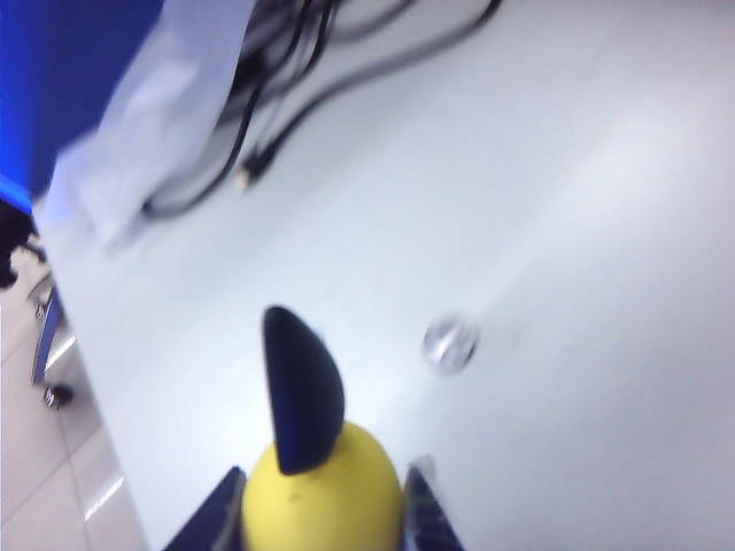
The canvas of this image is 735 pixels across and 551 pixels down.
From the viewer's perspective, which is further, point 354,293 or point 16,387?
point 16,387

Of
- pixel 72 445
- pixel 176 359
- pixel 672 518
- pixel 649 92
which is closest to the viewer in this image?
pixel 672 518

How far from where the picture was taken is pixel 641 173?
7.06 inches

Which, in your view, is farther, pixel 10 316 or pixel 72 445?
pixel 10 316

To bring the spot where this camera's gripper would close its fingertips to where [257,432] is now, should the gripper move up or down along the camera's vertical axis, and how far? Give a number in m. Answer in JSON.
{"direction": "down", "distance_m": 0.024}

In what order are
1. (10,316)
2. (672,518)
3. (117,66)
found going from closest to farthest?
1. (672,518)
2. (117,66)
3. (10,316)

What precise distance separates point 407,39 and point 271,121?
0.290ft

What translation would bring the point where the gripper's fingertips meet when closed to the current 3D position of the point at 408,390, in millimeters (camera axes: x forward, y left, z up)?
(83, -21, -3)

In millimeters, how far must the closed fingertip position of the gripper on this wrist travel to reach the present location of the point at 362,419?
87

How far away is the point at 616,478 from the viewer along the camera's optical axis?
13.9 centimetres

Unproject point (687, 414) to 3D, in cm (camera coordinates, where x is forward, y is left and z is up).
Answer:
(13.9, -8.3, -3.7)

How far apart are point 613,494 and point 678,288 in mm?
62

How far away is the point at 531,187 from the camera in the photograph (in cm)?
19.7

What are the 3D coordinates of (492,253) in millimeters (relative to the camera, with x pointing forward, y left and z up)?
(191, -43, 8)

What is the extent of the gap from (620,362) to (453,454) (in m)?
0.057

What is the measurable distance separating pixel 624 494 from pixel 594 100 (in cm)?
14.3

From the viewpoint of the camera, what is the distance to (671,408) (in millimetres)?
141

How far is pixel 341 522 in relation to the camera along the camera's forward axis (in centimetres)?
8.1

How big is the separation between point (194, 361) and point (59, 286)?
0.149 m

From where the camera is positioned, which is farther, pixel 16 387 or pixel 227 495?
pixel 16 387

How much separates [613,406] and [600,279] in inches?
1.62

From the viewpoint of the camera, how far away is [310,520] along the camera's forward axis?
0.266ft

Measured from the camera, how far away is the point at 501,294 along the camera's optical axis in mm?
181

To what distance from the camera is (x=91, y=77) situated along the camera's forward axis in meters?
0.365

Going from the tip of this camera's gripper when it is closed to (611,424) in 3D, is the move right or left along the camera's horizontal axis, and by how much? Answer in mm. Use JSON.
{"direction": "right", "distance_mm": 75}

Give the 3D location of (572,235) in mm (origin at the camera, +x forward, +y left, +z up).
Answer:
(180, -68, 13)

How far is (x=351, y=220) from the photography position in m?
0.233
